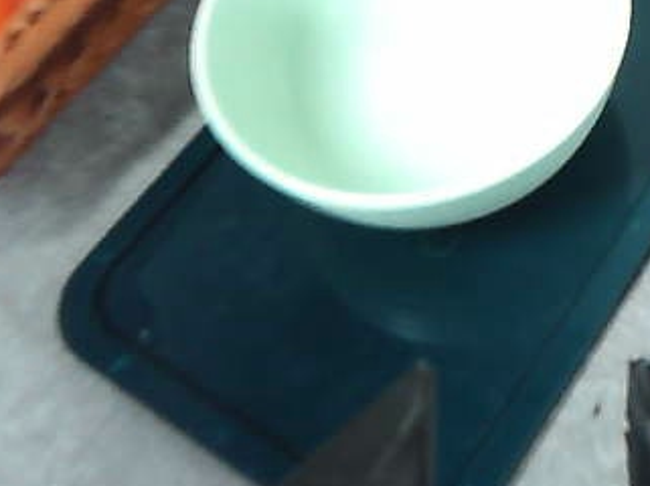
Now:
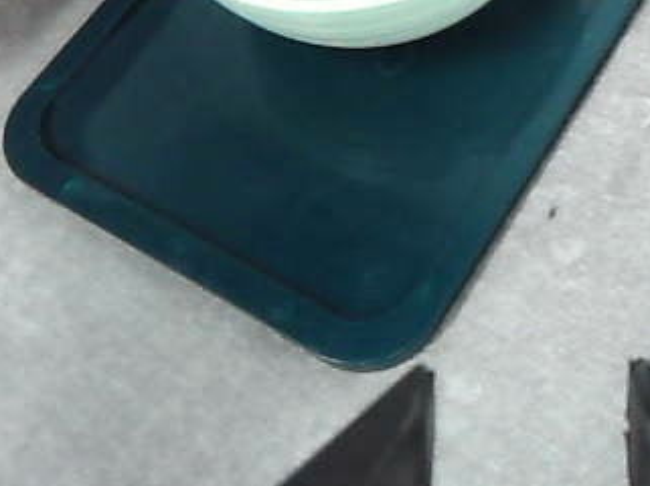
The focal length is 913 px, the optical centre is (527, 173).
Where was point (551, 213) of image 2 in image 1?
[596, 410]
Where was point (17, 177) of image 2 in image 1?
[68, 348]
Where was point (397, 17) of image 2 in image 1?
[448, 215]
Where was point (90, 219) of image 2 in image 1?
[136, 399]
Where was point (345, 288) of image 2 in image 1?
hidden
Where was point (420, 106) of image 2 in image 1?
[466, 290]
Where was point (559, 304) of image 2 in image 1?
out of view
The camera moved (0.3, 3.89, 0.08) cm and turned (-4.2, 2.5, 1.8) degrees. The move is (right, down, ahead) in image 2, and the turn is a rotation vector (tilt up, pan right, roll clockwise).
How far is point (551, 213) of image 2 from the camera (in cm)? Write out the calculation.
Same point in image 1: (596, 410)
Lens distortion: small
Without the rotation = (596, 410) rotated by (4.2, -2.5, -1.8) degrees = (561, 338)
Parallax in y = 338 - 213 = 125 px
Pixels from centre = 338 - 173 = 165 px
Depth = (focal length × move down - pixels from centre × move ahead) / parallax = (913 × 3.89 - 165 × 0.08) / 125 = (3551.57 - 13.2) / 125 = 3538.37 / 125 = 28.3 cm
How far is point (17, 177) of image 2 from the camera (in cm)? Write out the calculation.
Same point in image 1: (68, 348)
Lens distortion: small
Without the rotation = (68, 348) rotated by (4.2, -2.5, -1.8) degrees = (28, 298)
Parallax in y = 298 - 177 = 121 px
Pixels from centre = 298 - 173 = 125 px
Depth = (focal length × move down - pixels from centre × move ahead) / parallax = (913 × 3.89 - 125 × 0.08) / 121 = (3551.57 - 10) / 121 = 3541.57 / 121 = 29.3 cm
